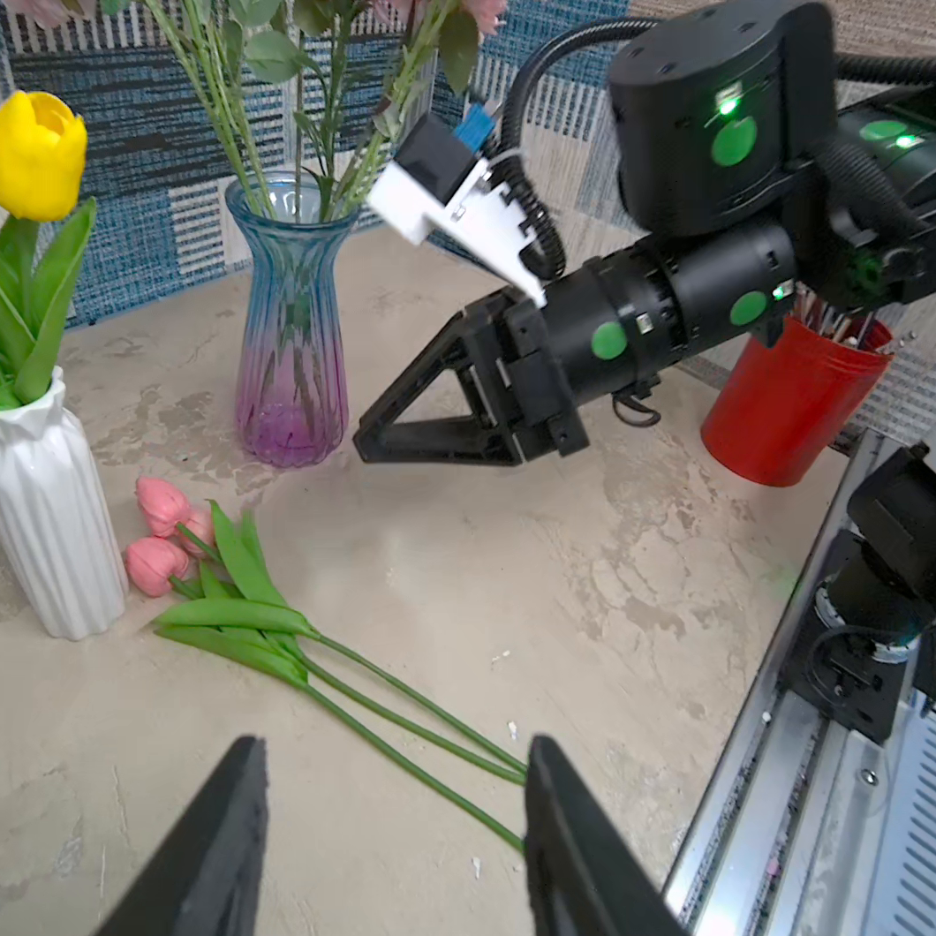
Question: In normalised coordinates running from -1 at the left edge to +1 at the right edge, is the white vase's horizontal coordinate positive or negative?
[A] negative
[B] positive
Answer: [A]

Question: Would moving the gripper left in the camera's view bring it closer to the white vase?
[A] yes
[B] no
Answer: [A]

